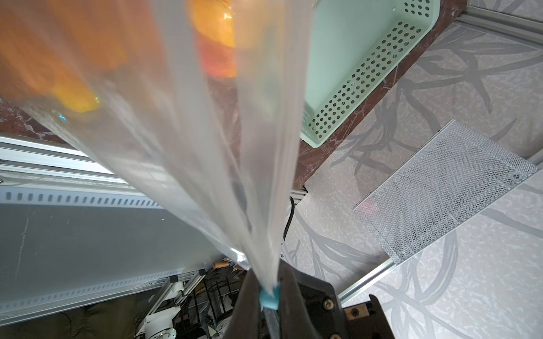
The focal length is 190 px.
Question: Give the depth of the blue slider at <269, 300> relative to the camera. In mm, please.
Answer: Approx. 85 mm.

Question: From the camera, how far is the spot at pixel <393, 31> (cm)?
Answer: Approx. 42 cm.

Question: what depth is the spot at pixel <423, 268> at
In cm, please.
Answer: Approx. 56 cm.

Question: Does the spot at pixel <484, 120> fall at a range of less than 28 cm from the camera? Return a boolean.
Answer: False

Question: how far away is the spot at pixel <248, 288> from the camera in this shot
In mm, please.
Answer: Approx. 78 mm.

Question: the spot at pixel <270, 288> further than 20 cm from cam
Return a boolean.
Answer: False

